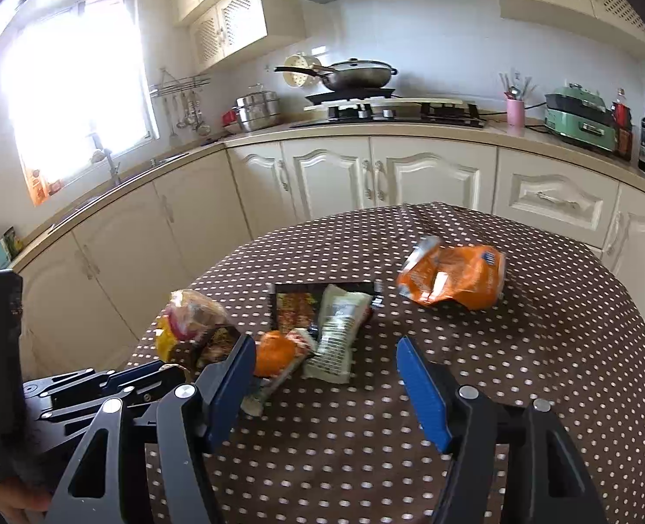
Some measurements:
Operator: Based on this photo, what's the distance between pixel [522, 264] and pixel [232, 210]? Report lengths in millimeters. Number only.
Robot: 1393
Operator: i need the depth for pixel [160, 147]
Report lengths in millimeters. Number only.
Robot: 1421
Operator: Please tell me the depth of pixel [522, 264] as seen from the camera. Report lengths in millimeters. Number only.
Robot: 242
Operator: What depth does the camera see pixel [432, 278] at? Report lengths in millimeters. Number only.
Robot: 214
